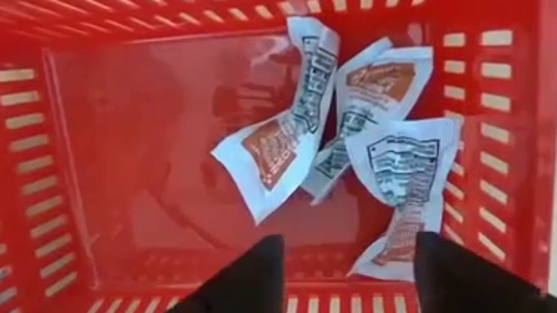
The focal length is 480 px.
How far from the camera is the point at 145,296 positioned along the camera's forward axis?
0.169 meters

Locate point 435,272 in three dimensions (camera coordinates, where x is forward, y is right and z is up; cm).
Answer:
(9.0, 3.0, -2.2)

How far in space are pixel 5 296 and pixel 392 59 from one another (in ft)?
0.437

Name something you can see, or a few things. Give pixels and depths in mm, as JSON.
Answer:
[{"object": "red tray", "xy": [5, 36], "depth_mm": 138}]

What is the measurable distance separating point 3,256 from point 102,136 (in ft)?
0.153

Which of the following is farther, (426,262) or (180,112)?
(180,112)

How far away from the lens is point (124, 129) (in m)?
0.161

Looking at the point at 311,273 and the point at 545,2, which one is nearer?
the point at 545,2

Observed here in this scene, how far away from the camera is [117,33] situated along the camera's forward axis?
14.5 centimetres

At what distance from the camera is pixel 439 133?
128 mm

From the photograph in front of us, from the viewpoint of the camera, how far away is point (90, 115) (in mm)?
162

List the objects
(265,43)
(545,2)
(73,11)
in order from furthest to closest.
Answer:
(265,43) > (73,11) > (545,2)

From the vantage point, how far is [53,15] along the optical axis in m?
0.121

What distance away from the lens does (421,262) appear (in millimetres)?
99

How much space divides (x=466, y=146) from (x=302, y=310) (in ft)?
0.240

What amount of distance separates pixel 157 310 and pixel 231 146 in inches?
2.44

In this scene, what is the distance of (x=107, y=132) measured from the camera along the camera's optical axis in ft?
0.533

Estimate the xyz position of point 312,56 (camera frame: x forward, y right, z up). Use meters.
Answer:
(0.136, 0.010, 0.028)
